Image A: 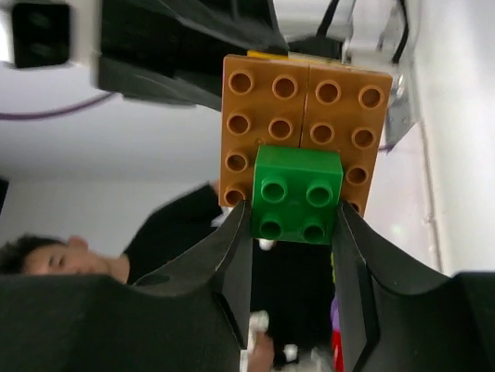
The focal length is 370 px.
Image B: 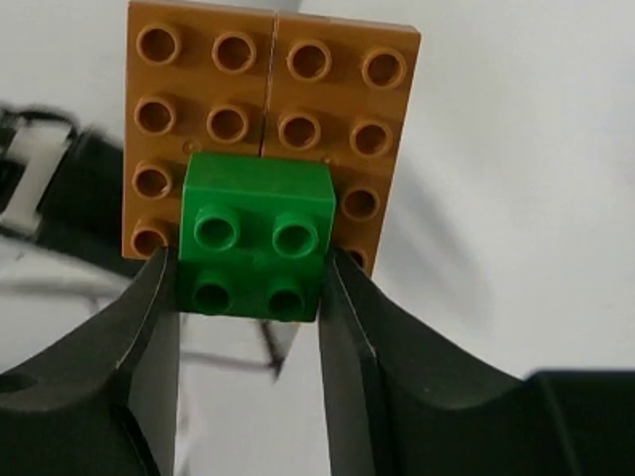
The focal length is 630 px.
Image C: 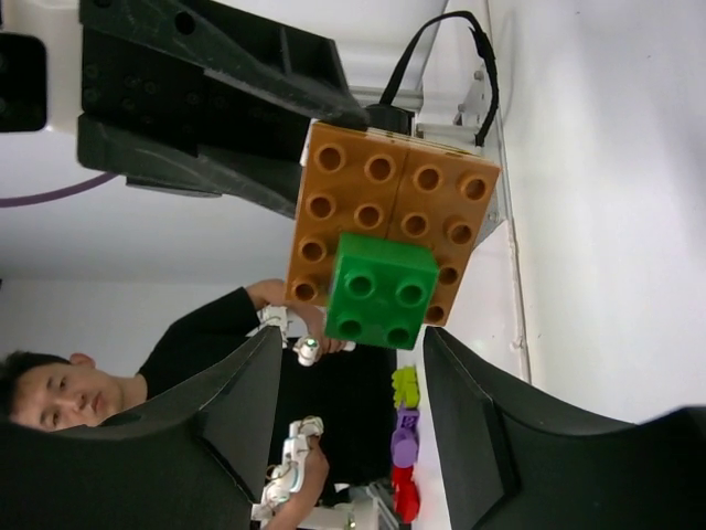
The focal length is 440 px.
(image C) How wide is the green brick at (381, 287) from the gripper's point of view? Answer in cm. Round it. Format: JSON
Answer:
{"result_cm": 3}
